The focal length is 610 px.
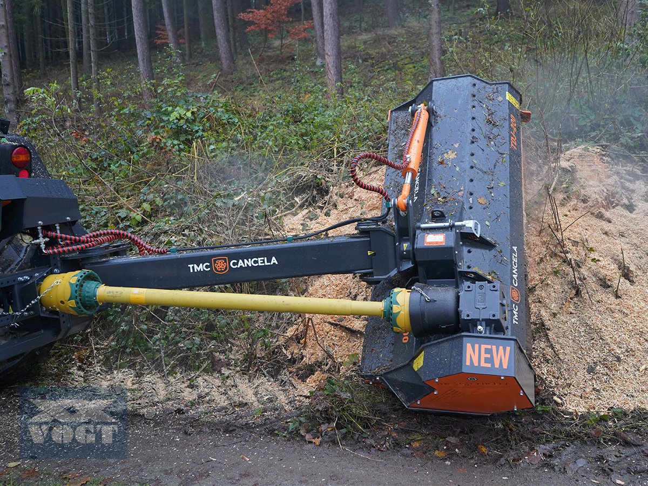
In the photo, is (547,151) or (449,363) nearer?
(449,363)

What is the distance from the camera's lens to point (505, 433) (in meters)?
3.97

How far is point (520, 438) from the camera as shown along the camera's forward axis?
12.9 feet

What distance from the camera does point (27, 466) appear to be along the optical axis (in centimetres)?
403

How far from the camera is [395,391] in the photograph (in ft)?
12.6

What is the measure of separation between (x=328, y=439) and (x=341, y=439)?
90 millimetres

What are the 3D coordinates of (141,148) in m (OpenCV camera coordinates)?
(-2.52, -1.30, 8.36)

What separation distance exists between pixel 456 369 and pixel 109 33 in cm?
3372

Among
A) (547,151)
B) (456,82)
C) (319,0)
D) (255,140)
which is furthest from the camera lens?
(319,0)

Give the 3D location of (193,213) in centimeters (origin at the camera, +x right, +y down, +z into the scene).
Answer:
(-145, -33, 672)

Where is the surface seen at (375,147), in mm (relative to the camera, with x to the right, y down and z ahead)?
(595, -1117, 7062)

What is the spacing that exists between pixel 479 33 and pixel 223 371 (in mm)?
16500

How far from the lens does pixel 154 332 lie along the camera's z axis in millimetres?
5609

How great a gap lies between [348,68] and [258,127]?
301 inches

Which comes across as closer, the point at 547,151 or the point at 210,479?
the point at 210,479

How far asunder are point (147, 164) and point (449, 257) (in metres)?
5.59

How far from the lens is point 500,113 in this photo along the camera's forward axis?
4574mm

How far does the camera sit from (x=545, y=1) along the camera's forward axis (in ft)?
29.8

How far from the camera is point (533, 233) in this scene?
5266 mm

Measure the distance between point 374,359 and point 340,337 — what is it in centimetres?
94

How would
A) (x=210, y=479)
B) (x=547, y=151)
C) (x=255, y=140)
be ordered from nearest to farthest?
(x=210, y=479), (x=547, y=151), (x=255, y=140)

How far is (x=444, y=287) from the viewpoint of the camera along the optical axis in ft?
11.9
